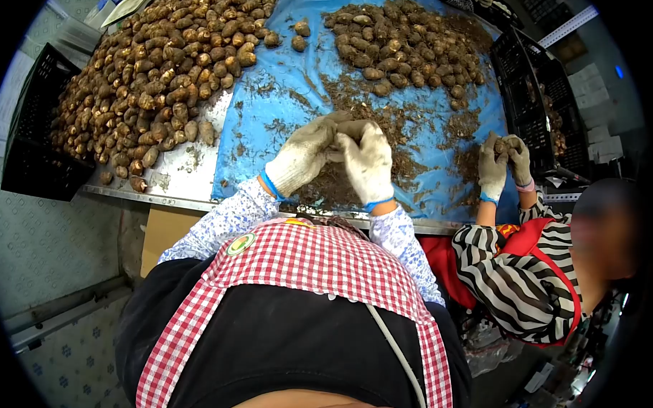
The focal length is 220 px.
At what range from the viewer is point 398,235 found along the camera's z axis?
332 millimetres

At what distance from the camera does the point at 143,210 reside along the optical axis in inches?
45.19

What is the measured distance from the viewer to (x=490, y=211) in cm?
42.0

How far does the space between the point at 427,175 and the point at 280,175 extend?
41.9 centimetres

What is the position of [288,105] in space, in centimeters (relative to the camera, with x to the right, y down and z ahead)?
(-9.8, -25.5, 52.7)

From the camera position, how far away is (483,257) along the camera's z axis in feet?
1.309

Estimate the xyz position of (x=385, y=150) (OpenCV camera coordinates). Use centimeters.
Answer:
(8.9, -7.9, 31.4)

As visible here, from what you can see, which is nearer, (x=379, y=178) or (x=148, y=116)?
(x=379, y=178)

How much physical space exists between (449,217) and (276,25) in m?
0.791

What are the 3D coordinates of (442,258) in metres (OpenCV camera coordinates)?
(0.351, 0.164, 0.588)

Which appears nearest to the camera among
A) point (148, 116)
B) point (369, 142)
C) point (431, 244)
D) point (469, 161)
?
point (369, 142)

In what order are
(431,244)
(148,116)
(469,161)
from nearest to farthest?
(148,116)
(469,161)
(431,244)

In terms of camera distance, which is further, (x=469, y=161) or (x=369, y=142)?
(x=469, y=161)

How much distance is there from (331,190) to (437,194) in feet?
0.982

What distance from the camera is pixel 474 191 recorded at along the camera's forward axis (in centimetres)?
57.4

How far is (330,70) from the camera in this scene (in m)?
0.540

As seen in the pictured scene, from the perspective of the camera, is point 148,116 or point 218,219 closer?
point 218,219

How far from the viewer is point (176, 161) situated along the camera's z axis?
490 millimetres

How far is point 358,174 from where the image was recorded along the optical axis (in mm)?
318

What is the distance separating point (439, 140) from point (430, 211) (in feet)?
0.685

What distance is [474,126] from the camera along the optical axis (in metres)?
0.584

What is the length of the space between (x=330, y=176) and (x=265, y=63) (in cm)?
38.1

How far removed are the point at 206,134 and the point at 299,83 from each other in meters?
0.274
